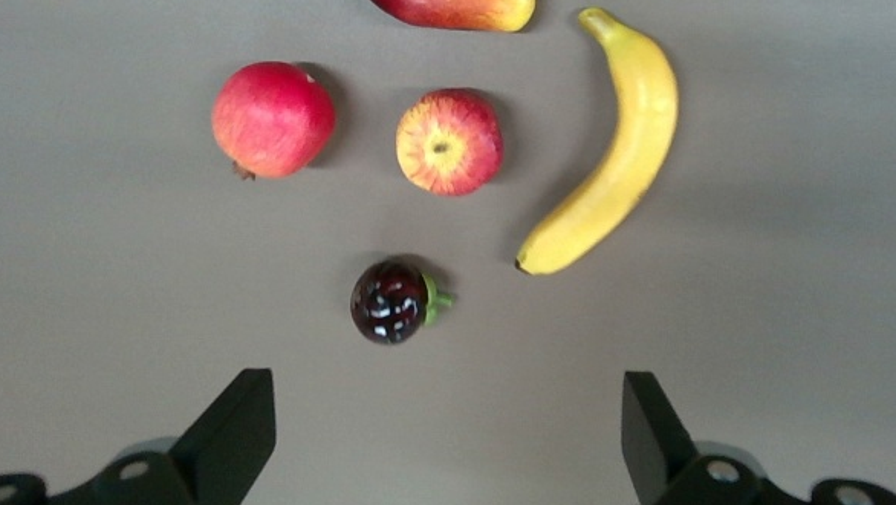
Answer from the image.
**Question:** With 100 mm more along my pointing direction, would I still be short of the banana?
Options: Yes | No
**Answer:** Yes

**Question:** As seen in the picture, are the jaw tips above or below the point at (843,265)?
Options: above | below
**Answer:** below

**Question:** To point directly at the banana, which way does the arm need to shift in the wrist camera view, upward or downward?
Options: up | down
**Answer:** up

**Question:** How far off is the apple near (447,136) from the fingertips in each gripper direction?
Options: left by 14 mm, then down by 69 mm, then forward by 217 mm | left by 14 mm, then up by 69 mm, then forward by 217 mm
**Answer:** left by 14 mm, then up by 69 mm, then forward by 217 mm

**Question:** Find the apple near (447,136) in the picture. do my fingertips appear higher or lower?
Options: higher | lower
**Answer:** lower

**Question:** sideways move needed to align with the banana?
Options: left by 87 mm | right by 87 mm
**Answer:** right by 87 mm

